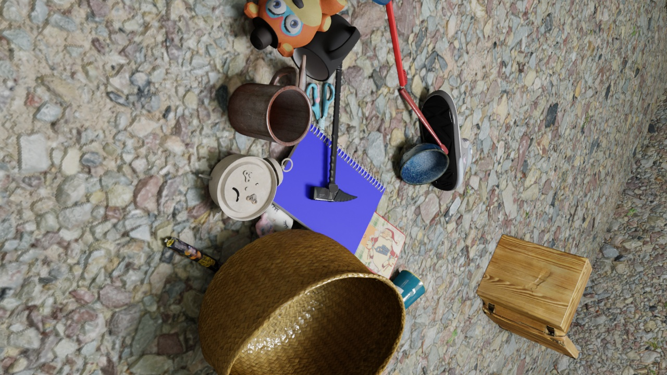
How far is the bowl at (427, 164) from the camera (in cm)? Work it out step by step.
Edges: (400, 163), (449, 163)
Actual size across the view ≈ 11.3 cm
Apparent size = 449 - 400 = 49 px
Focal length ≈ 480 px
Depth = focal length × actual size / apparent size = 480 × 11.3 / 49 = 110.7 cm
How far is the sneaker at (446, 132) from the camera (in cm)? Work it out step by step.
Edges: (433, 91), (456, 187)
Actual size across the view ≈ 24.4 cm
Apparent size = √((456 - 433)² + (187 - 91)²) = 99 px
Depth = focal length × actual size / apparent size = 480 × 24.4 / 99 = 118.3 cm
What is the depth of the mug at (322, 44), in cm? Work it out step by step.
Edges: (307, 74), (356, 27)
Actual size across the view ≈ 11.4 cm
Apparent size = √((356 - 307)² + (74 - 27)²) = 68 px
Depth = focal length × actual size / apparent size = 480 × 11.4 / 68 = 80.5 cm
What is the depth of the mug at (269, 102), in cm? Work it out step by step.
Edges: (227, 106), (310, 106)
Actual size across the view ≈ 13.0 cm
Apparent size = 310 - 227 = 83 px
Depth = focal length × actual size / apparent size = 480 × 13.0 / 83 = 75.2 cm
